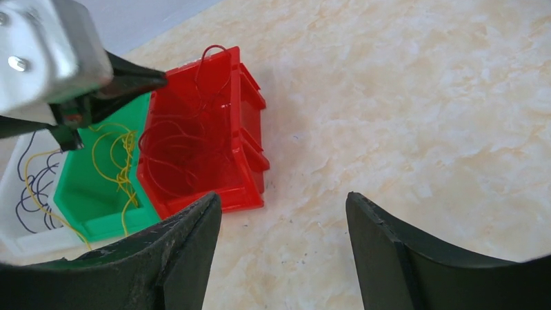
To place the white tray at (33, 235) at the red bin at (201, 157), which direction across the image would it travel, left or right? right
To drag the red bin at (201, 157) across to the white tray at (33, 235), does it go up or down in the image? down
